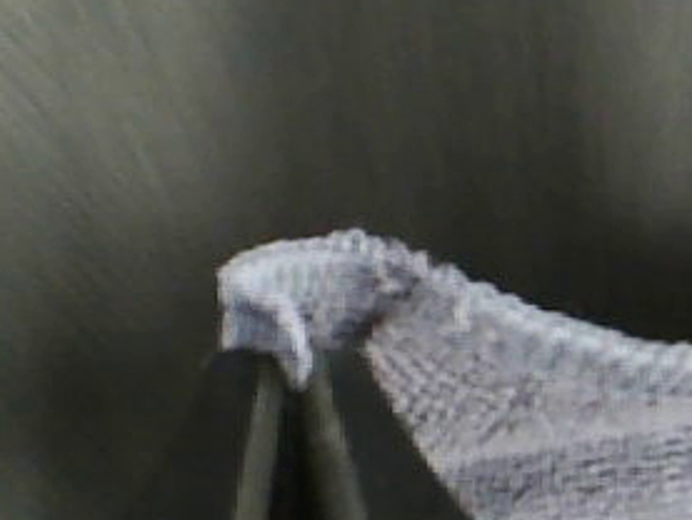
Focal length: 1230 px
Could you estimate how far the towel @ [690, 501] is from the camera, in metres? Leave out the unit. 0.168
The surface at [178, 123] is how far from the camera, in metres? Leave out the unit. 0.168
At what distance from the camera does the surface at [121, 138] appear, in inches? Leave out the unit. 6.6
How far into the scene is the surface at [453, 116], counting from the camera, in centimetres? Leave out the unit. 17.2
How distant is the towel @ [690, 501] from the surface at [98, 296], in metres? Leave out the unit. 0.082
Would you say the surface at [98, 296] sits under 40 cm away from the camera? Yes
